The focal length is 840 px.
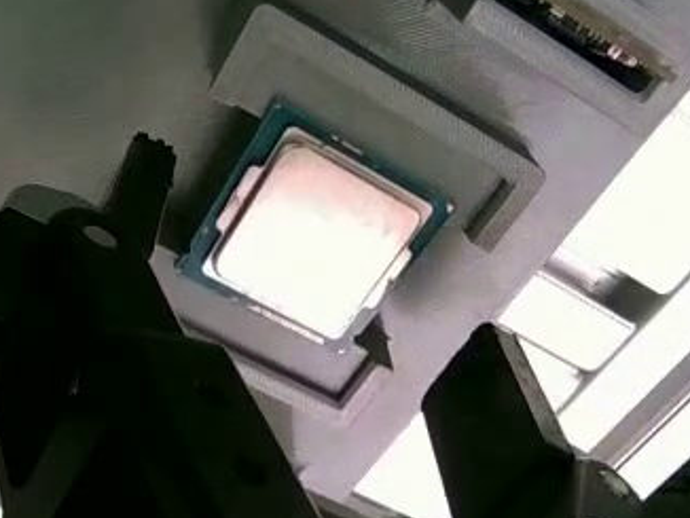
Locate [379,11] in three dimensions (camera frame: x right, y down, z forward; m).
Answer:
(0.006, -0.042, 0.147)

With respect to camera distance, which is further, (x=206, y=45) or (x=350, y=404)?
(x=350, y=404)

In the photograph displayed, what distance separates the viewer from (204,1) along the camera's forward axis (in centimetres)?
14.4

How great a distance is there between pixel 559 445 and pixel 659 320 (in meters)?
0.071

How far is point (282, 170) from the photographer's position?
14.4 centimetres

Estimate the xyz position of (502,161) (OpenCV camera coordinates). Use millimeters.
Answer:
(27, -16, 149)

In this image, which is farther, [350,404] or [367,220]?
[350,404]

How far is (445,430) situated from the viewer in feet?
0.497

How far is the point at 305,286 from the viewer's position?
0.155 metres

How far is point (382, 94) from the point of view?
14.3cm

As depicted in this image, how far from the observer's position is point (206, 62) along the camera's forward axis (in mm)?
148

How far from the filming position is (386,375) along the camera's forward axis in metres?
0.169

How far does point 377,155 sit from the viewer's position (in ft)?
0.487

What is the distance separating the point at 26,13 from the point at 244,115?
0.041 m

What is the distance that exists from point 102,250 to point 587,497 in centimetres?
7.3

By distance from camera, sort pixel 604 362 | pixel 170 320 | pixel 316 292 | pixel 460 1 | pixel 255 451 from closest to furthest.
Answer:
1. pixel 255 451
2. pixel 170 320
3. pixel 460 1
4. pixel 316 292
5. pixel 604 362

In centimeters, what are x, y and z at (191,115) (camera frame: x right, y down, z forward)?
(-2.8, -2.6, 15.3)

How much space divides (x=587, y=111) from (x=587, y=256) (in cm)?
3.6

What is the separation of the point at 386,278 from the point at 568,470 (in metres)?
0.048

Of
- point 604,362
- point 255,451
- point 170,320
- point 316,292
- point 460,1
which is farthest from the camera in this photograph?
point 604,362

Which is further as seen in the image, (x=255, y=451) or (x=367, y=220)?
(x=367, y=220)

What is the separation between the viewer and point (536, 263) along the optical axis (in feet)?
0.565

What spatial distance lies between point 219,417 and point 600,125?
103mm
